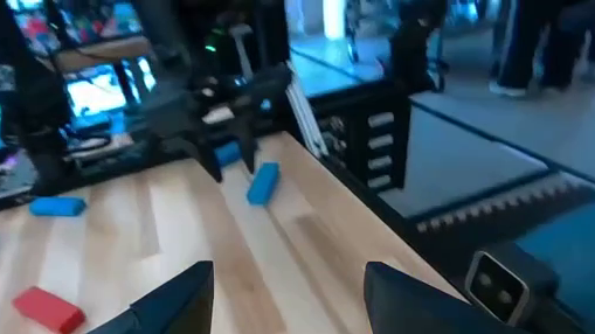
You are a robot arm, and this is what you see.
Question: Judging by the photo, is the blue block located at (x=262, y=187) more to the left or more to the right than the red block located at (x=39, y=304)?
Answer: right

Question: Which vertical direction in the frame gets the blue block located at (x=262, y=187) over to the red block located at (x=39, y=304)?
Answer: down

